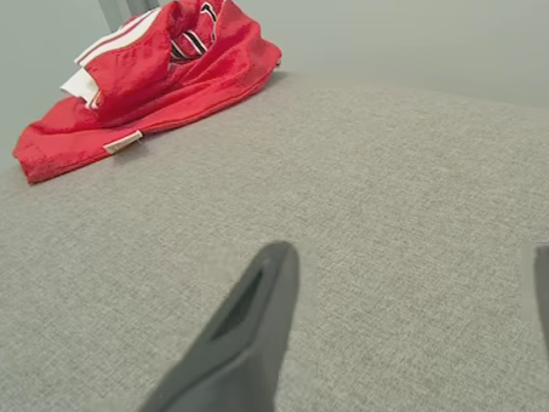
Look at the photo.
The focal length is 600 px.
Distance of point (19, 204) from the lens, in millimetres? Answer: Roughly 451 mm.
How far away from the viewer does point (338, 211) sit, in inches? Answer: Roughly 13.1 in.
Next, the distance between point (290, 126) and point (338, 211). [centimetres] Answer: Roughly 13.6 cm.
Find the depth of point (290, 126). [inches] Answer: Roughly 17.8 in.
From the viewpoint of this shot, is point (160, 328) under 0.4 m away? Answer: Yes.
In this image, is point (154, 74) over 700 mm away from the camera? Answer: No.
